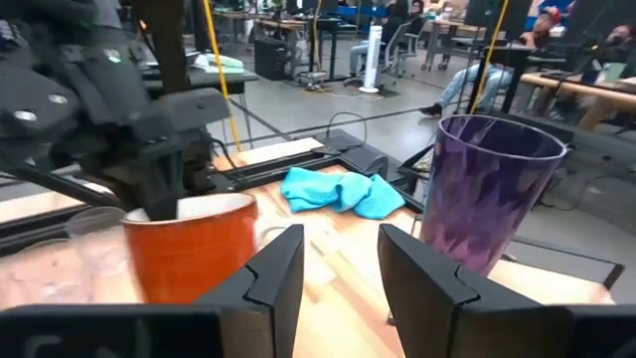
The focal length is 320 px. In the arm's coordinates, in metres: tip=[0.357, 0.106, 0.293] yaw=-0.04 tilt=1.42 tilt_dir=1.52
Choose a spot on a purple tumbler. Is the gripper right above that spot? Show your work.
Purple tumbler: pixel (488, 189)
Going straight down, the gripper lands: below the picture
Error right in the picture ≈ 0.117 m
Error up in the picture ≈ 0.116 m
Picture right, in the arm's axes = (cos(yaw), sin(yaw)) = (cos(-0.04), sin(-0.04)) = (0.999, -0.040)
Picture up, in the arm's axes = (-sin(yaw), cos(yaw)) = (0.040, 0.999)
Move = error right × picture right + error up × picture up = 0.117 × (0.999, -0.040) + 0.116 × (0.040, 0.999) = (0.122, 0.111) m
Target = tip + move = (0.357, 0.106) + (0.122, 0.111) = (0.479, 0.217) m
Length of the move = √(0.122² + 0.111²) = 0.165 m
Lined up (within 0.02 m)? 0.165 ≥ 0.02, so no
